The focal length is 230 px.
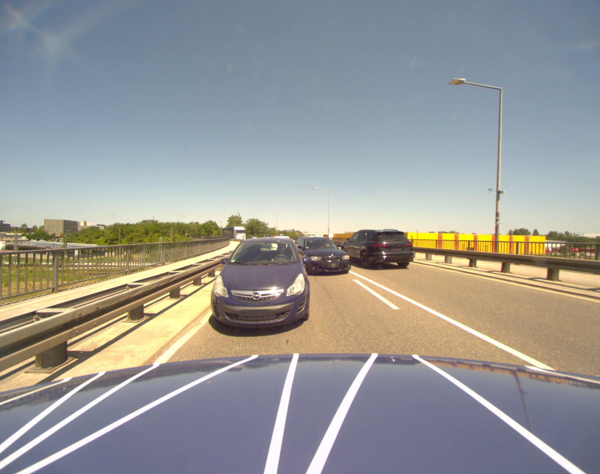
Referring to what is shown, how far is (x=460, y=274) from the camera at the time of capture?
343 inches

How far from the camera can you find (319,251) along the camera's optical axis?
9.33 meters

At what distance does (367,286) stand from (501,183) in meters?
9.58

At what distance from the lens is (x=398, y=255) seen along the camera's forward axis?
8.41 meters

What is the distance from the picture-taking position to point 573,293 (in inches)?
228

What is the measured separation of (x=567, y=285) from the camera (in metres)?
6.56

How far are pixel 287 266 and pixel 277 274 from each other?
1.35m

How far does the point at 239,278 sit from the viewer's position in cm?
402

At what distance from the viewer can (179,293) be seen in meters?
4.68

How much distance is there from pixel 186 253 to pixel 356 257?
8855 millimetres

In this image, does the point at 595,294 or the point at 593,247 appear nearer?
the point at 595,294

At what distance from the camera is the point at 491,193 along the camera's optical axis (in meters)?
11.7

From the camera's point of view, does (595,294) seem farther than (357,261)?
No

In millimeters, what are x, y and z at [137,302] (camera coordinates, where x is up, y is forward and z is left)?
(-951, 3331, 2358)

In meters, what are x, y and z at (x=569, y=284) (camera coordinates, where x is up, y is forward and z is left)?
(-1.35, 6.68, -7.63)

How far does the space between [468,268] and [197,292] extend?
34.5 feet

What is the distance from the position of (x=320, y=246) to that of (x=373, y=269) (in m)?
2.51

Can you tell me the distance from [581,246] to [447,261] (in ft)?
12.9

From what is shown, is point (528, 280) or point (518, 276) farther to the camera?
point (518, 276)

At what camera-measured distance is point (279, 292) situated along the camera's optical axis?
3.60m

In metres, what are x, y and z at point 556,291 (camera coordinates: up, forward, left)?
(-1.39, 6.01, -6.54)

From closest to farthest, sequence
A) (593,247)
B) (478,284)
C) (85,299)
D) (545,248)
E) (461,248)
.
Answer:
1. (85,299)
2. (478,284)
3. (593,247)
4. (545,248)
5. (461,248)

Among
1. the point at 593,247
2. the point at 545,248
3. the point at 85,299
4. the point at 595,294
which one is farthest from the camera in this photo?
the point at 545,248
